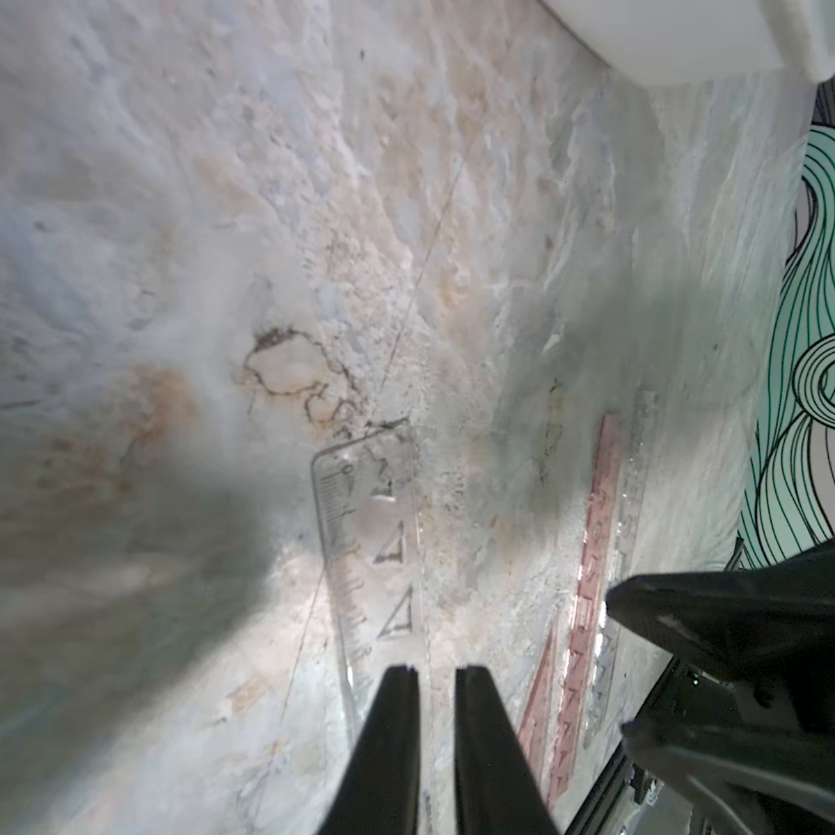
(1) In the left-right direction, how far is the pinkish-brown ruler at (610, 439) from the fingers? Roughly is fine. Tell me briefly.
Solution: Probably 9 cm to the right.
(2) tcp to the pinkish-brown ruler at (610, 439) along the approach axis, how far
Roughly is fine. Tell me briefly.
Solution: Looks like 14 cm.
